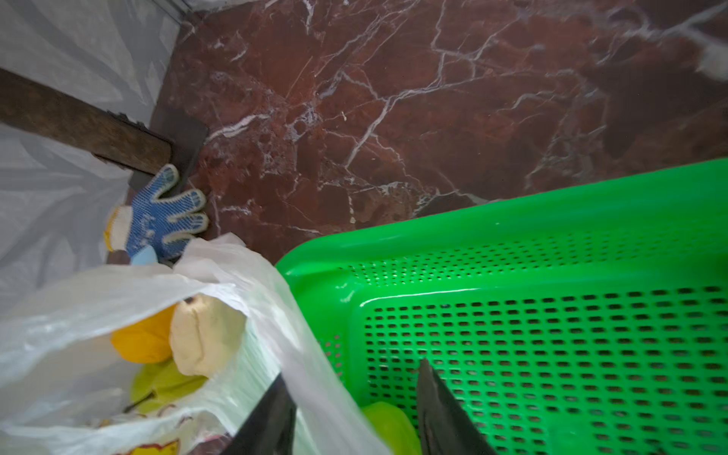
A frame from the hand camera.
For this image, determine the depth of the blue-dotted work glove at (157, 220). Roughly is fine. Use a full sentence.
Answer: Along the camera's viewing axis, the blue-dotted work glove at (157, 220) is 385 mm out.
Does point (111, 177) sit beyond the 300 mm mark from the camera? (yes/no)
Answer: Yes
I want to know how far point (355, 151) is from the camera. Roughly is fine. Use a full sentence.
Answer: In this image, the depth of point (355, 151) is roughly 273 mm.
